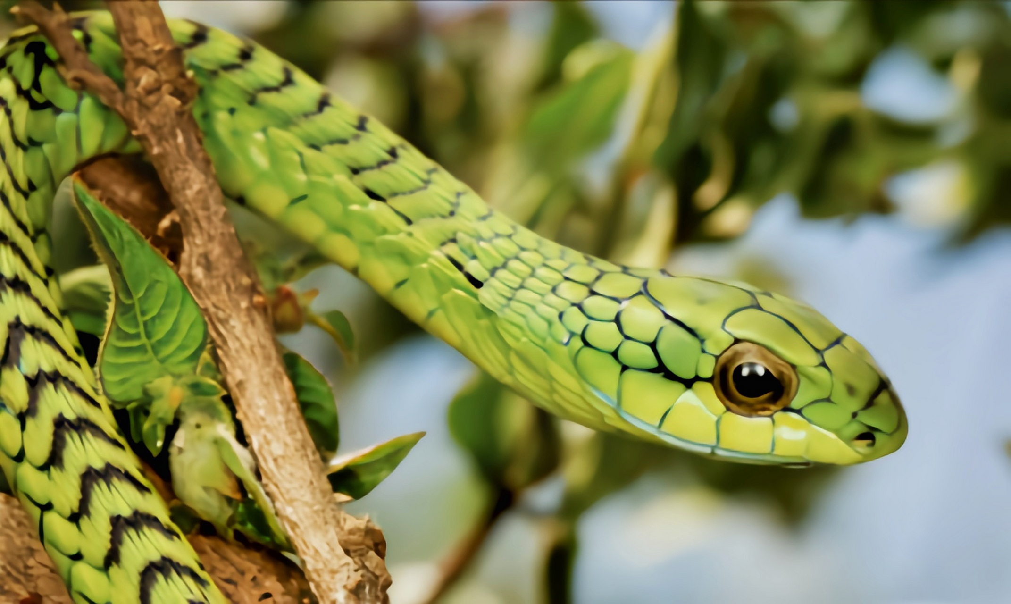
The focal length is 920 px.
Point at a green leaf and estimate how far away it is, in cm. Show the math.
Location: (140, 307)
Edges: (78, 182), (161, 376)
Apparent span = √((161 − 78)² + (376 − 182)²) = 211 px
True span ≈ 2.3 cm
Distance from the camera = focal length × true span / apparent span = 920 × 2.3 / 211 = 10.0 cm
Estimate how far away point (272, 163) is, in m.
0.11
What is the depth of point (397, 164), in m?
0.12
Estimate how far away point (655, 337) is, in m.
0.10
